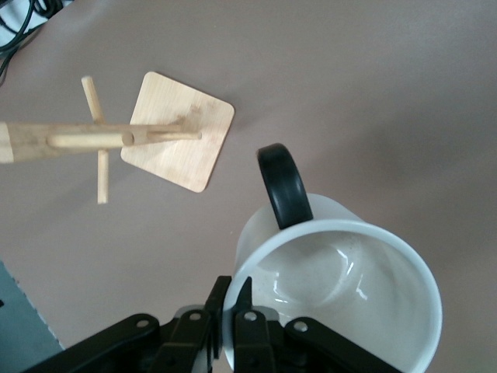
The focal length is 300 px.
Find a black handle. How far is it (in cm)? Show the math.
Position in the image: (283, 183)
Edge pixels: (271, 145), (296, 223)
Size in the image = √((296 - 271)² + (223 - 145)²) = 82 px
Real size ≈ 3.8 cm
Distance from the camera = focal length × real size / size in the image = 300 × 3.8 / 82 = 13.9 cm
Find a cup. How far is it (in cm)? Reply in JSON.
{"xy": [318, 263], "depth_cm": 21.2}
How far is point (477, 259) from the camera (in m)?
0.509
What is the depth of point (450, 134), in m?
0.474
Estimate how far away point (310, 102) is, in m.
0.487
